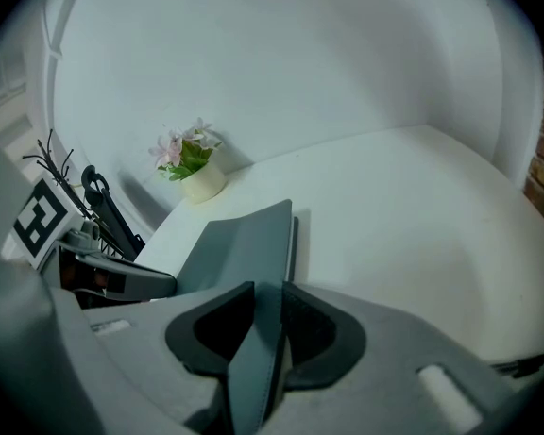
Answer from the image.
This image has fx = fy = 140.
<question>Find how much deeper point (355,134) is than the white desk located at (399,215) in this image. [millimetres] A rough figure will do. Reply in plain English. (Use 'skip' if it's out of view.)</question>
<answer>Seen from the camera, point (355,134) lies further off than the white desk located at (399,215) by about 174 millimetres.</answer>
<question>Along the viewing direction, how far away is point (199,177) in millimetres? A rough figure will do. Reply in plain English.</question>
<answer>The z-distance from the camera to point (199,177) is 327 millimetres.</answer>
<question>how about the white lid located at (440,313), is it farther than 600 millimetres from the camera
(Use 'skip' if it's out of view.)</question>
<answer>skip</answer>
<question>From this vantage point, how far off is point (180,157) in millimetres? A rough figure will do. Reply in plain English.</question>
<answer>In camera coordinates, point (180,157) has a depth of 275 millimetres.</answer>
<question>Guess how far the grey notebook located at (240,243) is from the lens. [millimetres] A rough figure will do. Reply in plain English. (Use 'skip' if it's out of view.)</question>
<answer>The camera sees the grey notebook located at (240,243) at a depth of 157 millimetres.</answer>
